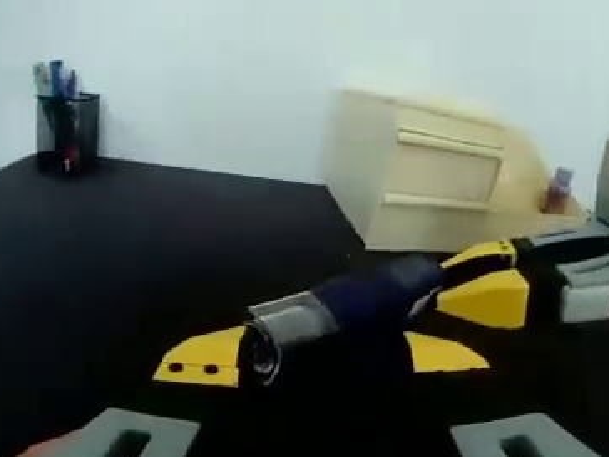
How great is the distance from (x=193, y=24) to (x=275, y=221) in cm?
29.6

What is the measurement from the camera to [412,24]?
454 millimetres

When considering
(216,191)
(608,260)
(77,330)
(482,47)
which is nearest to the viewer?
(608,260)

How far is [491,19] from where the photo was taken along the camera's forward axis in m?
0.463

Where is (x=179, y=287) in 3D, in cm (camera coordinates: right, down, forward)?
(-8.7, 4.3, 23.8)

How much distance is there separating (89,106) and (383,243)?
1.302 feet

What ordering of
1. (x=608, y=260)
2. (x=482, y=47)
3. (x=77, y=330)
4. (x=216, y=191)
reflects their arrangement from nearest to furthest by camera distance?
(x=608, y=260) → (x=77, y=330) → (x=216, y=191) → (x=482, y=47)

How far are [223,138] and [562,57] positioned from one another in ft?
2.199

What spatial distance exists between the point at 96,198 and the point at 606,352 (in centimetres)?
50.7

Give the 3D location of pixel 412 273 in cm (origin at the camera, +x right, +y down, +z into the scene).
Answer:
(5.3, 2.4, 17.1)

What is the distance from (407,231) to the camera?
34.6 cm

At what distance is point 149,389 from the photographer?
0.242 ft

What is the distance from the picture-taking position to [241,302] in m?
0.237

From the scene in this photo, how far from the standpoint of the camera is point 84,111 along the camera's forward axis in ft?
1.221

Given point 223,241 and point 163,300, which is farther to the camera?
point 223,241

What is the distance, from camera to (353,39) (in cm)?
45.3

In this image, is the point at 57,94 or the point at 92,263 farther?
the point at 57,94

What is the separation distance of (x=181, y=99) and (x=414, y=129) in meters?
0.326

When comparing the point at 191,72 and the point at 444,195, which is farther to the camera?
the point at 191,72

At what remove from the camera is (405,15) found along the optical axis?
1.464 ft

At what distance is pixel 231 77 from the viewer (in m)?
0.451

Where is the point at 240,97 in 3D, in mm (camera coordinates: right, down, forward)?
(-92, -179, 465)

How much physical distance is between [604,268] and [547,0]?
0.638 m
